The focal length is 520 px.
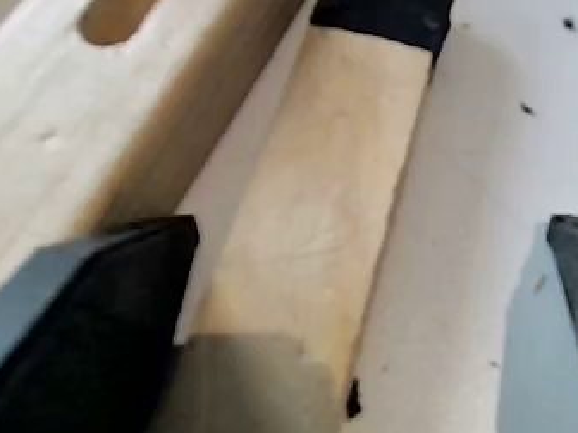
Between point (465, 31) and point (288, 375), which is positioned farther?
point (465, 31)

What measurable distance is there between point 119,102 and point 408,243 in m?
0.054

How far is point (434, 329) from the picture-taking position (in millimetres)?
86

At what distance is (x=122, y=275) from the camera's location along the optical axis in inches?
2.95

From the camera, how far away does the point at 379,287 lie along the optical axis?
0.295 feet

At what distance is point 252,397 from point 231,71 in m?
0.060

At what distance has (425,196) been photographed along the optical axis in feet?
0.312

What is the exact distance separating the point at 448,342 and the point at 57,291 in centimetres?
5.8

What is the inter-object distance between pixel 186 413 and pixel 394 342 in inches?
1.33

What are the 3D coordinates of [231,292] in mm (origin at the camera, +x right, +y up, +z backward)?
(-9, -12, -85)

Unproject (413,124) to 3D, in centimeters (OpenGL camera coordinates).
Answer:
(2.3, 1.7, -9.3)

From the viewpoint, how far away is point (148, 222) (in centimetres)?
9.1

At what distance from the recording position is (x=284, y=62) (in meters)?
0.115

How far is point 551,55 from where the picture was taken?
0.104 m

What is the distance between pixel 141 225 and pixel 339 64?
0.047 metres

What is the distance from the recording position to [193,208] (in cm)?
10.4

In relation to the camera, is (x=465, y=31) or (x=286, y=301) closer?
(x=286, y=301)

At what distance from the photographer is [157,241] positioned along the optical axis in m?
0.084

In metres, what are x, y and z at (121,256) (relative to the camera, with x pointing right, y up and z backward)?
(-0.022, -0.005, -0.074)

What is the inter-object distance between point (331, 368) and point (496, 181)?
4.7 cm

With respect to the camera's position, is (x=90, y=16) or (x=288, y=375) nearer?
(x=288, y=375)
